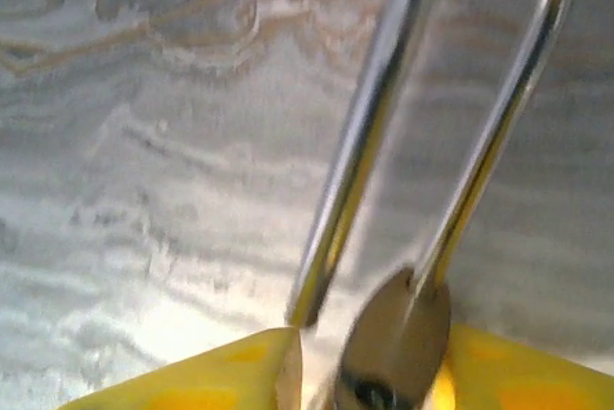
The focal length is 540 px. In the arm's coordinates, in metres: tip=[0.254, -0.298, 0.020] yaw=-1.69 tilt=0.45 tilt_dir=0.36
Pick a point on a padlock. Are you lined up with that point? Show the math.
Padlock: pixel (380, 97)
Spot straight below the gripper: (363, 356)
Error right in the picture ≈ 0.003 m
Error up in the picture ≈ 0.045 m
Picture right, in the arm's axes = (cos(yaw), sin(yaw)) = (cos(-1.69), sin(-1.69)) = (-0.119, -0.993)
Picture up, in the arm's axes = (-sin(yaw), cos(yaw)) = (0.993, -0.119)
Move = error right · picture right + error up · picture up = 0.003 · (-0.119, -0.993) + 0.045 · (0.993, -0.119) = (0.044, -0.008) m
Target = tip + move = (0.254, -0.298) + (0.044, -0.008) = (0.298, -0.306) m
Distance to move = √(0.044² + (-0.008)²) = 0.045 m
Lined up (within 0.02 m)? 0.045 ≥ 0.02, so no
